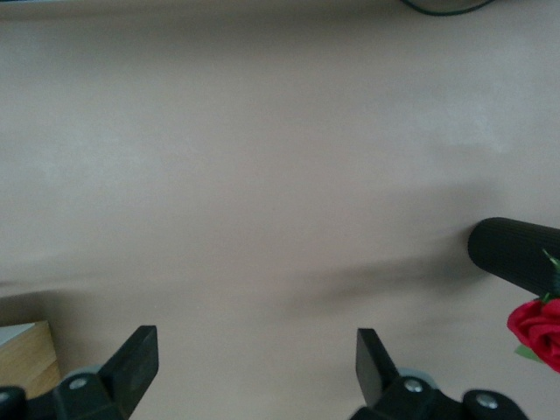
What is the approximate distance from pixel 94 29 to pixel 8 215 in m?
0.349

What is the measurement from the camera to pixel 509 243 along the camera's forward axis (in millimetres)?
494

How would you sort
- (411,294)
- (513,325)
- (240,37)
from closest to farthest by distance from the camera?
(513,325)
(240,37)
(411,294)

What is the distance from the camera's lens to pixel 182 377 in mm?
617

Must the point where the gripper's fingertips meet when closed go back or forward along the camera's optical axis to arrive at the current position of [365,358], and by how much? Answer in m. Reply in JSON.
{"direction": "back", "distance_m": 0.030}

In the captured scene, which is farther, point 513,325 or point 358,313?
point 358,313

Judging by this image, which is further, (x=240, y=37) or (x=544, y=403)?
(x=544, y=403)

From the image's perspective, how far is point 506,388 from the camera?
2.026 feet

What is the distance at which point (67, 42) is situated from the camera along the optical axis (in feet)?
1.781

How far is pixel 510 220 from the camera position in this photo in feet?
1.800

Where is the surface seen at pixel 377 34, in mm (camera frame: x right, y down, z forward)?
(153, -285, 540)

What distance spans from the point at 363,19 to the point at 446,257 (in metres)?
0.421

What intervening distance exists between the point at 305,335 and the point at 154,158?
40.5 cm

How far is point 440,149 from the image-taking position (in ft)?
1.849

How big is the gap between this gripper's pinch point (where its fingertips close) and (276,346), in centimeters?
48.2

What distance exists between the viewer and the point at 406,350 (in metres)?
0.609

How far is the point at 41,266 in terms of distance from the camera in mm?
591

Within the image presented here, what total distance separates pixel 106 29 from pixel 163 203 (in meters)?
0.293

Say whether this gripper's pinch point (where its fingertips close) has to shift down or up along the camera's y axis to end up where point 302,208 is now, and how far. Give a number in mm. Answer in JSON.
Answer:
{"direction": "up", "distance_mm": 65}

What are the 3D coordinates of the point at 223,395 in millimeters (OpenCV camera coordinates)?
(-108, 339, 621)

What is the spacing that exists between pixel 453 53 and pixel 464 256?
0.340 m

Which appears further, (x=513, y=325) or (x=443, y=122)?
(x=443, y=122)

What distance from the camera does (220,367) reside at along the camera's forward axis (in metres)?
0.614

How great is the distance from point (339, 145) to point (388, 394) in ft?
1.618

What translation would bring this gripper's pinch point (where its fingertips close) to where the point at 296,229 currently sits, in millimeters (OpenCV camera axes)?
(35, -29, 418)

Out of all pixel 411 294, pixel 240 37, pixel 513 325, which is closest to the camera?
pixel 513 325

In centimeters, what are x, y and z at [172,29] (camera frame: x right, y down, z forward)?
(-17.6, -29.3, 54.0)
